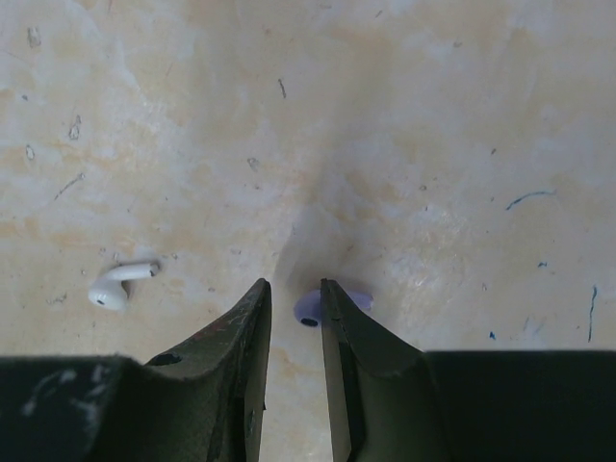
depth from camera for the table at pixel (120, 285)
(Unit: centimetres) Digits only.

16.7

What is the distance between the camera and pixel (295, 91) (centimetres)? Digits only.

14.5

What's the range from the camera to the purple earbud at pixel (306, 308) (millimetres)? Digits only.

159

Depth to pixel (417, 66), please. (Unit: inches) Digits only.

5.4

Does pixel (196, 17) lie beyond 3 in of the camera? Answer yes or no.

Yes.

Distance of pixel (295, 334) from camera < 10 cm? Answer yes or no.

No.

